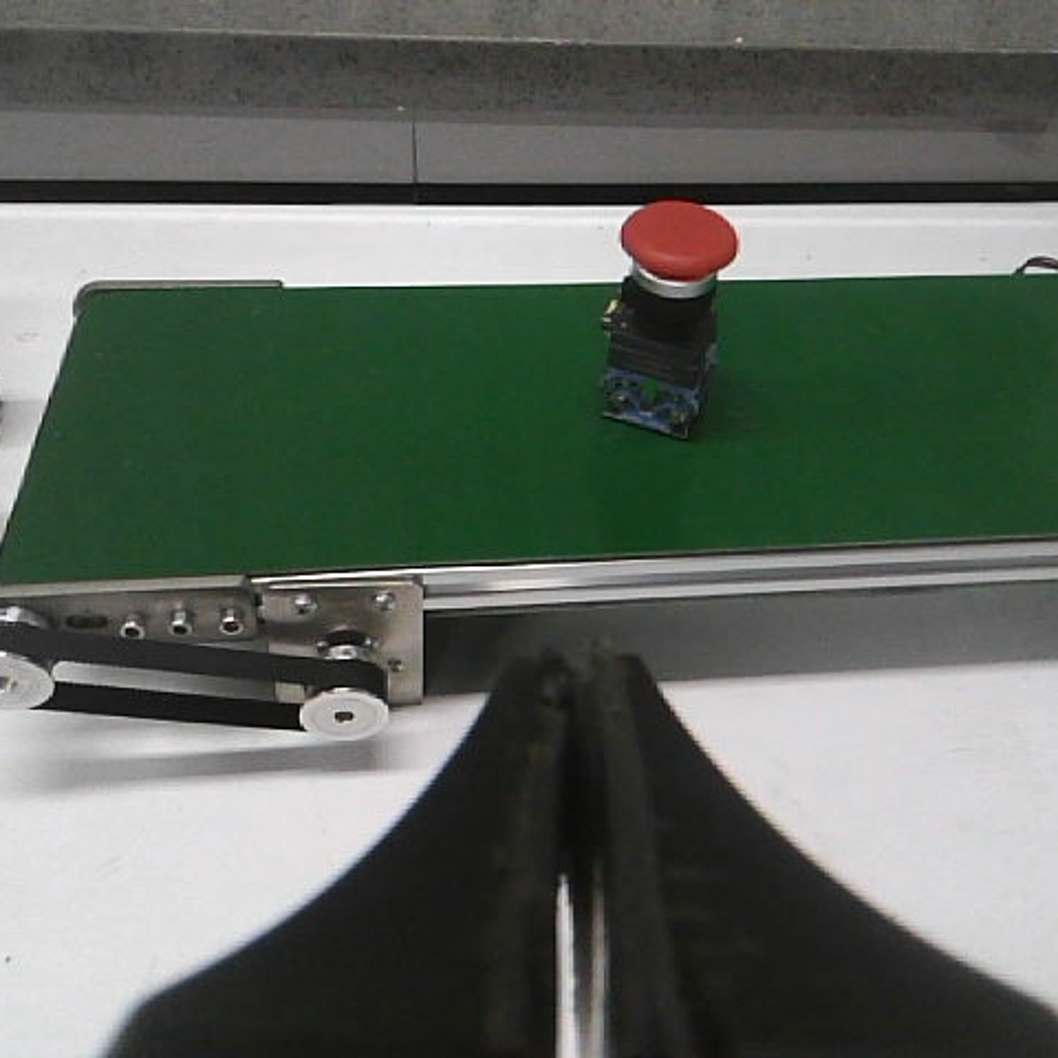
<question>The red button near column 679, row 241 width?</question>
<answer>3.7 centimeters</answer>
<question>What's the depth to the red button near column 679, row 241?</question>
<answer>35.0 centimeters</answer>
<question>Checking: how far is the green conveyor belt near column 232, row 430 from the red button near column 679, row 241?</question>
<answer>16.7 centimeters</answer>
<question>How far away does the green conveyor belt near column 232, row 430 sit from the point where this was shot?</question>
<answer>38.0 centimeters</answer>
